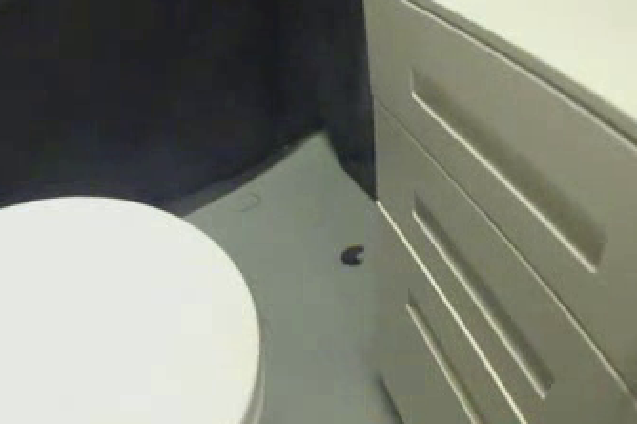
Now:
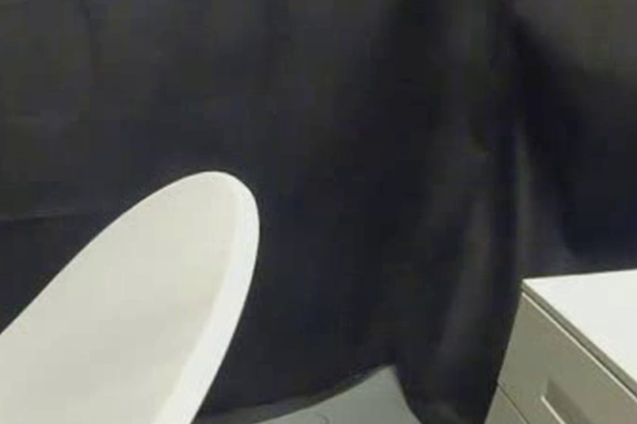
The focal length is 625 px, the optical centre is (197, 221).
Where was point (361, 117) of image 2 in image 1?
out of view
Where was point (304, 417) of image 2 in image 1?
[235, 199]
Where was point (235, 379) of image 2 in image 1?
[147, 172]
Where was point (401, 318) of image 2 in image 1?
[319, 81]
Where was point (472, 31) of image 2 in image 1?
out of view
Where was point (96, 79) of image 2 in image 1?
out of view
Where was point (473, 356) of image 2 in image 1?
hidden
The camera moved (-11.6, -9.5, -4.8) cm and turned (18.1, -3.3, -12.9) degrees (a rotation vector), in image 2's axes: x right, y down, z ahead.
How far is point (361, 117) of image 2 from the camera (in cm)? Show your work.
Match in image 1: out of view, so can't triangulate
Depth ~ 113.5 cm
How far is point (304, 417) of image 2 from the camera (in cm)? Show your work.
Match in image 1: (235, 199)
Lens distortion: too large to triangulate
Depth ~ 123.1 cm
